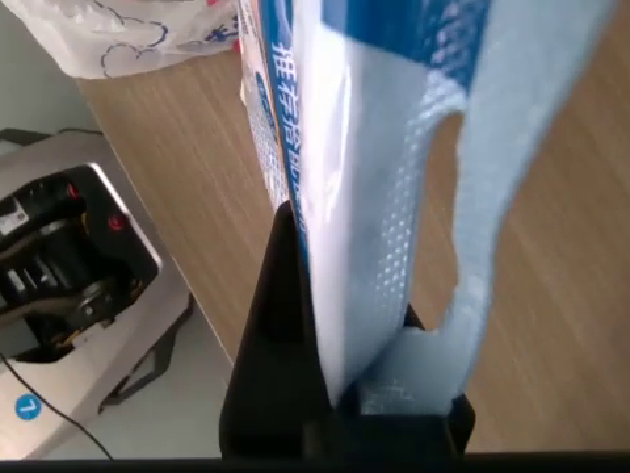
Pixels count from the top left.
| the point at <112, 101> distance from lens | 321 millimetres |
| depth order the point at <618, 32> vs the point at <232, 146> - farther | the point at <618, 32> |
| depth of the point at <252, 242> | 326 millimetres |
